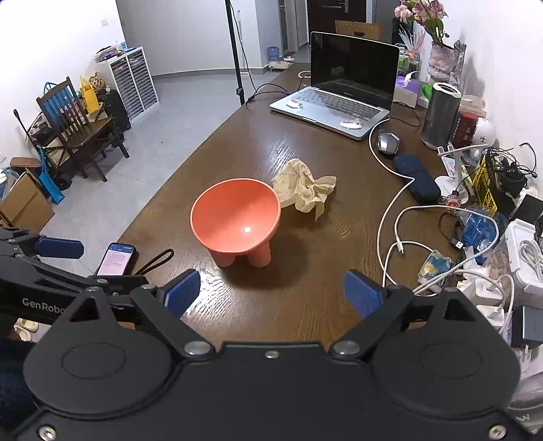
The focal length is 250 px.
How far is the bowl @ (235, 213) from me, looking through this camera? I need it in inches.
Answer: 15.9 inches.
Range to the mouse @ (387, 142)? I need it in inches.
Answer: 20.9 inches.
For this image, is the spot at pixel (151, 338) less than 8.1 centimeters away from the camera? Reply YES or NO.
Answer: YES.
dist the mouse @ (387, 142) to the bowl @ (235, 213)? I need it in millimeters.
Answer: 391 millimeters.
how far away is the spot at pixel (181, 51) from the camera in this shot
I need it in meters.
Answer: 2.935 meters.
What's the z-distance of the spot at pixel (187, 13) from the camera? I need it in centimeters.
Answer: 243.8 centimeters.
